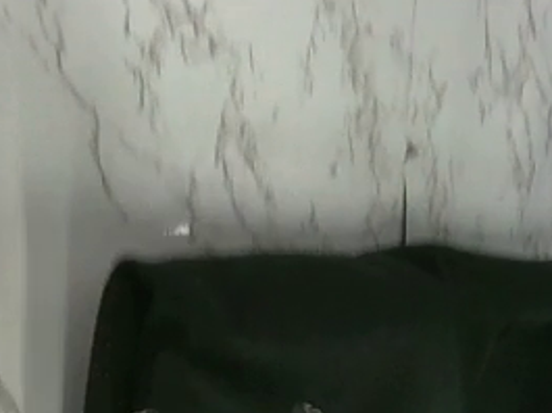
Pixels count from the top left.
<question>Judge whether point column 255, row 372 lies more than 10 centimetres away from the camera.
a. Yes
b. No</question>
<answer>a</answer>
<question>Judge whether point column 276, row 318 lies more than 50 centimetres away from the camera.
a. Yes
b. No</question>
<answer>b</answer>
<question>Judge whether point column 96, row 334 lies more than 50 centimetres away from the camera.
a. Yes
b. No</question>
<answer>b</answer>
